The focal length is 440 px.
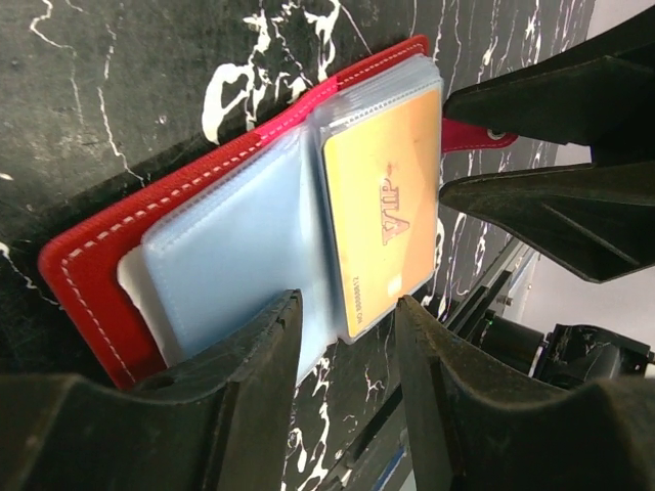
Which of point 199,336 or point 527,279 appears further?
point 527,279

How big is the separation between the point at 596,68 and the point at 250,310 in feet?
0.51

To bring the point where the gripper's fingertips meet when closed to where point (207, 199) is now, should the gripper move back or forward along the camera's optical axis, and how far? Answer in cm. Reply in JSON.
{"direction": "back", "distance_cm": 4.6}

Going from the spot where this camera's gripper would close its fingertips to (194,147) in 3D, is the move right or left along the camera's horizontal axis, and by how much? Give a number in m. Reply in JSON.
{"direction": "left", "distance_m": 0.039}

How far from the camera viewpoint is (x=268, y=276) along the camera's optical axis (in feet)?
0.42

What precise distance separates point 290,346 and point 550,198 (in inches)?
4.35

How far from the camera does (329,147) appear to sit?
0.419 ft

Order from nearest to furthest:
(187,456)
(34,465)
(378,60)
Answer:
1. (34,465)
2. (187,456)
3. (378,60)

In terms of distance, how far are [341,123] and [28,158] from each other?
0.256ft

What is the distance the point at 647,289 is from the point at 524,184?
0.58 metres

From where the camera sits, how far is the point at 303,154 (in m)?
0.13

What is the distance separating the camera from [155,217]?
97 mm

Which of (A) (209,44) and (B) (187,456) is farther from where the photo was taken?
(A) (209,44)

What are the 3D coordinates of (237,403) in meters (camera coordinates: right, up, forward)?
(-0.014, -0.025, 0.070)

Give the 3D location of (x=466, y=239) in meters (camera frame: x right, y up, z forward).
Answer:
(0.105, 0.004, 0.330)

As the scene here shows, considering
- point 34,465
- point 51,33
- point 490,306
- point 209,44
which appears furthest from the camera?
point 490,306

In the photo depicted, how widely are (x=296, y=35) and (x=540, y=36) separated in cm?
29.0

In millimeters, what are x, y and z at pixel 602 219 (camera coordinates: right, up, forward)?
(105, 10, 163)

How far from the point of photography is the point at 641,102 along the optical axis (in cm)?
17.4

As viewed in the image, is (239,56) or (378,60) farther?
(378,60)

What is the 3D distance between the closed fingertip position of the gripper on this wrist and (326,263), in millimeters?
15

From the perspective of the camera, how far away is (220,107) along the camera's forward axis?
113 mm

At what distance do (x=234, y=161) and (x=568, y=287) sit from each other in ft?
2.26

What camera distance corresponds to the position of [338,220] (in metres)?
0.14

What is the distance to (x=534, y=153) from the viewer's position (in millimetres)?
439

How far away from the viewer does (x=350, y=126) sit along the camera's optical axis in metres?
0.13

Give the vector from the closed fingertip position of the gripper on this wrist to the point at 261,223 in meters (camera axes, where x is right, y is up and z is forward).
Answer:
(-0.024, 0.025, -0.030)
